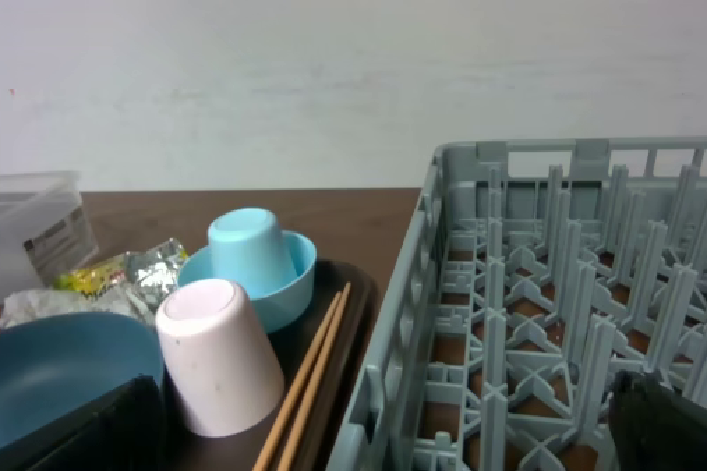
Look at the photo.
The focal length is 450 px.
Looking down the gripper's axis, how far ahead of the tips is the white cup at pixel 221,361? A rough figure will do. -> 143mm
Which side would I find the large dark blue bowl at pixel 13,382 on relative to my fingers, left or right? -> left
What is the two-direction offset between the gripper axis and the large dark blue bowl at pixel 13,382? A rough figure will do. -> left: 270mm, down: 157mm
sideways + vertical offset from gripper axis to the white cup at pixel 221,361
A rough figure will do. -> left: 93mm, down: 101mm
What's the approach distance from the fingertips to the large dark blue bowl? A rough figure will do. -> 187mm
